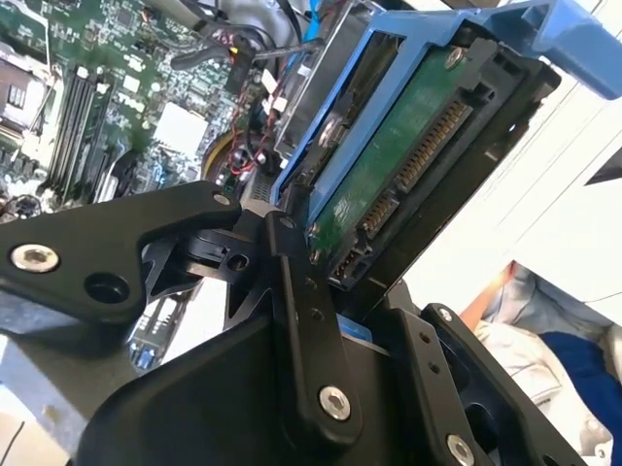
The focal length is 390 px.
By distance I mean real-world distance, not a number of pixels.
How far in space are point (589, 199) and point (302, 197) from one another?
55.9 cm

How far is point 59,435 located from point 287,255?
57 mm

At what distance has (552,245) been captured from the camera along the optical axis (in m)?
0.588

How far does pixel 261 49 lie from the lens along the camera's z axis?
0.382 metres

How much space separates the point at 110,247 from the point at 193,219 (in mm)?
24

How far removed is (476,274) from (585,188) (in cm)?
18.5

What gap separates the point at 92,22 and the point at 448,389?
0.434 meters

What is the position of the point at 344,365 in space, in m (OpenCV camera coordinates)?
(0.007, 0.026, 0.075)

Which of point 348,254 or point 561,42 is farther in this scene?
point 348,254

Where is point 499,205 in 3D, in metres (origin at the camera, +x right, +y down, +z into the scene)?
(0.250, -0.034, 0.504)

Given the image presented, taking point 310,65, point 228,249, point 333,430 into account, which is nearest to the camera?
point 333,430

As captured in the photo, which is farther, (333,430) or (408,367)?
(408,367)

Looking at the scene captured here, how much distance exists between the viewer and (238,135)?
14.38 inches

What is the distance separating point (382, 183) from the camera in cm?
10.6

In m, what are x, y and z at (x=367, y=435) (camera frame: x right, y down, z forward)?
(0.011, 0.039, 0.072)

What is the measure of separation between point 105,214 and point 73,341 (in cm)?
3.0

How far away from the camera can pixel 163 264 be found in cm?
9.7

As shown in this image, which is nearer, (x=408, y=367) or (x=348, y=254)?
(x=408, y=367)

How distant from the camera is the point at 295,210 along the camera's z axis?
13.8 cm

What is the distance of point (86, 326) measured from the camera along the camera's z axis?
0.201 ft

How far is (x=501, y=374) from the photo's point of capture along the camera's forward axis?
10.2cm

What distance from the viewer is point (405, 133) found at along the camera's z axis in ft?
0.342

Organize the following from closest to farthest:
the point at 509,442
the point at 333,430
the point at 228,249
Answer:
the point at 333,430
the point at 509,442
the point at 228,249
